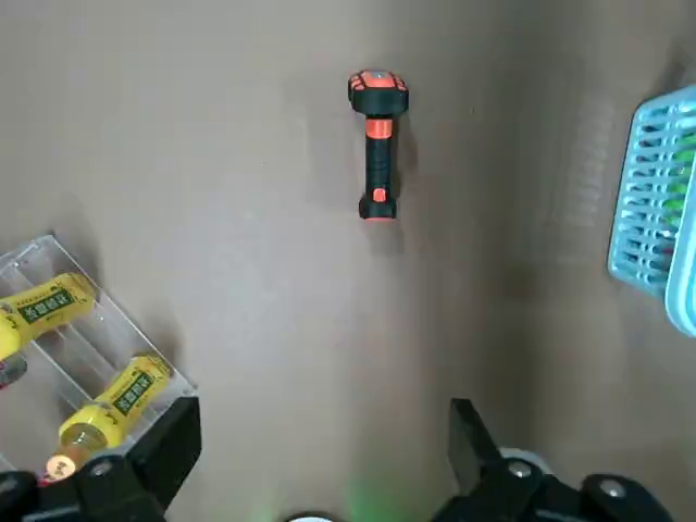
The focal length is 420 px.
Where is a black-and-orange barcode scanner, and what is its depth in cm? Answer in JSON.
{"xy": [377, 95], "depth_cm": 49.7}
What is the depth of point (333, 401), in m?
0.668
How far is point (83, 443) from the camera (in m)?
0.464
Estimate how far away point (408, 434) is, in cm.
68.6
